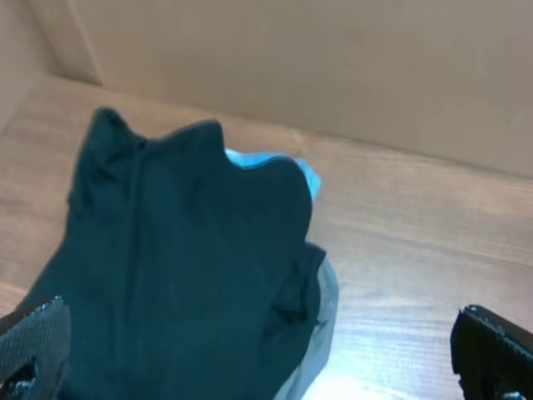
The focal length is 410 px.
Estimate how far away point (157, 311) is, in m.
0.345
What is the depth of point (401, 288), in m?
0.573
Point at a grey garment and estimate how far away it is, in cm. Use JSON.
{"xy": [317, 355], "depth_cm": 44.2}
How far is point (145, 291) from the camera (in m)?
0.354
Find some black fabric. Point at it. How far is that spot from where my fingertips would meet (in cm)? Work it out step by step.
Where the fingertips would meet: pixel (260, 319), depth ≈ 9.5 cm
Black fabric: pixel (180, 269), depth ≈ 35.2 cm
Ahead = object depth - fingertip depth = 35.2 - 9.5 = 25.7 cm
Right of the fingertips ≈ -7.1 cm
Down from the fingertips ≈ 4.7 cm
Distance = √(ahead² + right² + down²) = √(25.7² + (-7.1)² + 4.7²) = 27.1 cm
